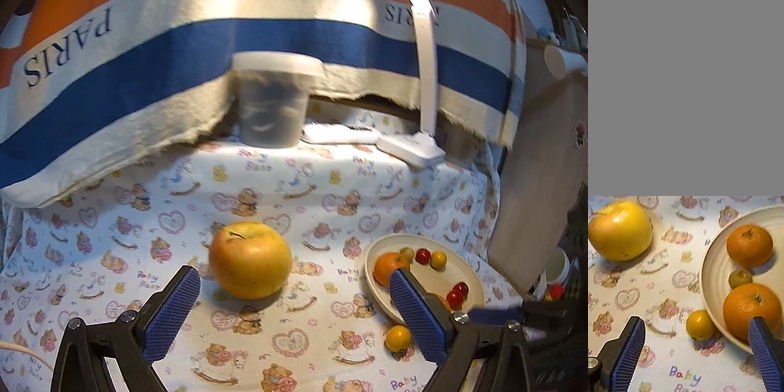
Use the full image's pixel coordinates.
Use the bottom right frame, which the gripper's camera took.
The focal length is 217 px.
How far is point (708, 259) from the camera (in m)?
0.236
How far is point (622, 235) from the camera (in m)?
0.260
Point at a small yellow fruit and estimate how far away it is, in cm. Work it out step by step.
Position in the image: (701, 324)
Edge pixels: (691, 312), (707, 340)
Span in the image = √((707 − 691)² + (340 − 312)²) = 32 px
True span ≈ 2.9 cm
Depth = focal length × true span / span in the image = 217 × 2.9 / 32 = 19.7 cm
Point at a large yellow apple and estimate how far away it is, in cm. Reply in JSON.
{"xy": [619, 230], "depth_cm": 25.7}
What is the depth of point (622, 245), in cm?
26.5
